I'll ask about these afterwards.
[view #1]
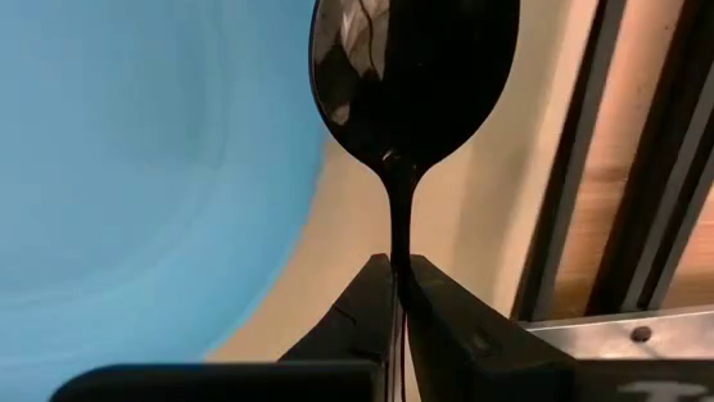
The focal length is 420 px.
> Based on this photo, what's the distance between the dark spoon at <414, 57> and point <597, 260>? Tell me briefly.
Around 16.7 centimetres, point to point.
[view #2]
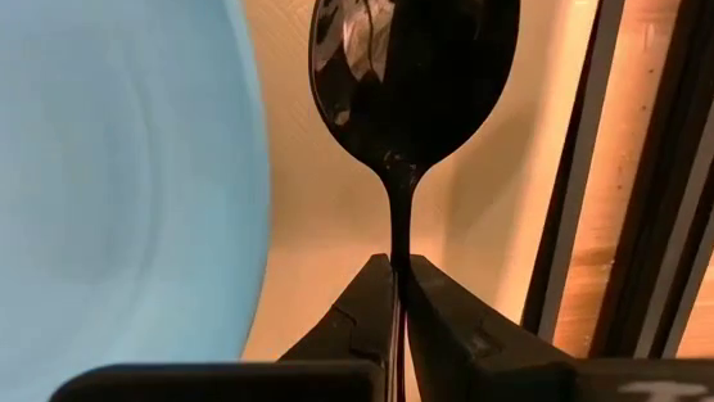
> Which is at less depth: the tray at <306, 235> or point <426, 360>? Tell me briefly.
The closer one is point <426, 360>.
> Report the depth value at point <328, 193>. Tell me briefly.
Roughly 14.4 centimetres from the viewpoint.
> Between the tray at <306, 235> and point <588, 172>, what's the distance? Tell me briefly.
Close to 10.9 centimetres.
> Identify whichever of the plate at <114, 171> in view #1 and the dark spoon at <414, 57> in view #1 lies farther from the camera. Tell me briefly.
The plate is deeper.
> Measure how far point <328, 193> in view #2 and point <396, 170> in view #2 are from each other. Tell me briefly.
About 4.5 centimetres apart.
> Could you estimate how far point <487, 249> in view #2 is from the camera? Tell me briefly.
That's 16.0 centimetres.
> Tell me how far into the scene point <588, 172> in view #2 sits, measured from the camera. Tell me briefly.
Depth: 15.6 centimetres.
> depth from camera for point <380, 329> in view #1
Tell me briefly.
About 6.7 centimetres.
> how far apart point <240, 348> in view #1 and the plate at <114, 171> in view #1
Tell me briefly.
10.6 centimetres or so.
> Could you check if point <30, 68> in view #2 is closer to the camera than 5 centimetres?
no
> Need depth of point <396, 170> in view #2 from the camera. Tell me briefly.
Approximately 10.4 centimetres.
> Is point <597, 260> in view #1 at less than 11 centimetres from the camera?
no
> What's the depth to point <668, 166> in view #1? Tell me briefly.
It's 18.6 centimetres away.
